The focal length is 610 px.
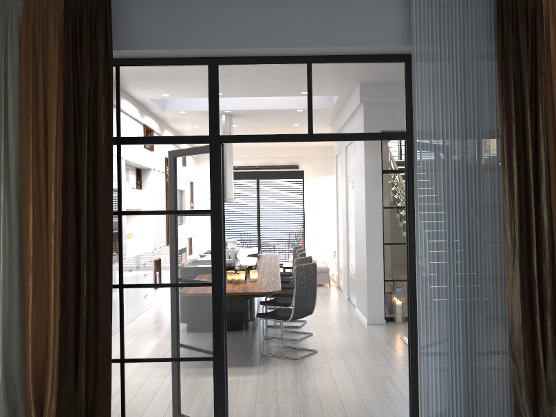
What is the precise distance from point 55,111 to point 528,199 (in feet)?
10.3

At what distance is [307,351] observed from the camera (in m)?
6.92

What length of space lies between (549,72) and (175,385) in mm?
3327

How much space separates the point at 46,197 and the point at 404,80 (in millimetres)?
2571

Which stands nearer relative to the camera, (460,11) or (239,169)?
(460,11)

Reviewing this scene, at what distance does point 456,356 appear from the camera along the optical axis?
13.3ft

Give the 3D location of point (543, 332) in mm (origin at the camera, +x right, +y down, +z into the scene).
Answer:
(1736, 806, 3973)

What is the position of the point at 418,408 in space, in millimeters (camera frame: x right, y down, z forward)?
(991, 1408, 4297)

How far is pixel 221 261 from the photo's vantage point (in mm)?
4290

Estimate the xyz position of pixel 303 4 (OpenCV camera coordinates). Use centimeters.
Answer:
(17, -137, 409)

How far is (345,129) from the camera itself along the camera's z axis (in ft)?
14.1

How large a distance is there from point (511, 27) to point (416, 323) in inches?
82.8

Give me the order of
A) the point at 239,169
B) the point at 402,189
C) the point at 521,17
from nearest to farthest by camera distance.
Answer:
the point at 521,17, the point at 402,189, the point at 239,169

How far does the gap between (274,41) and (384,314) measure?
5324 millimetres

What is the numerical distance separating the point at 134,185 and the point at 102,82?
747mm

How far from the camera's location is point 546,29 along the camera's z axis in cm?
405

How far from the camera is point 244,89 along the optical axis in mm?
4310

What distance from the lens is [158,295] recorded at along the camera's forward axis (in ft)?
14.1

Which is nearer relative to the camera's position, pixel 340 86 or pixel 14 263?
pixel 14 263

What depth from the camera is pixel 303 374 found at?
597cm

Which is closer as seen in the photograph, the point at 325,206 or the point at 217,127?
the point at 217,127

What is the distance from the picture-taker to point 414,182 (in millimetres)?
4052

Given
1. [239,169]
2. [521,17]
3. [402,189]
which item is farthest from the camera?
[239,169]
